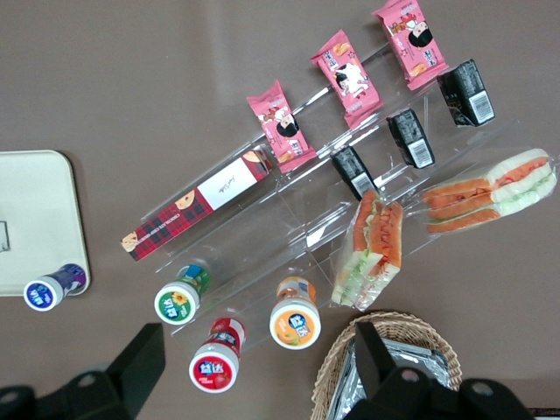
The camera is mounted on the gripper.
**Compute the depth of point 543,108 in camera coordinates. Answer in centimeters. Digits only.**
51.8

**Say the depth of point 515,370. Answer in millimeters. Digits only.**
609

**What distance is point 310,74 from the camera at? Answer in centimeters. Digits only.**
52.7

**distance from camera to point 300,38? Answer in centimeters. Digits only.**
51.8

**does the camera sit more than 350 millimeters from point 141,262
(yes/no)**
Yes.

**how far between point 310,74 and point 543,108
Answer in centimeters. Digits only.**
36.6

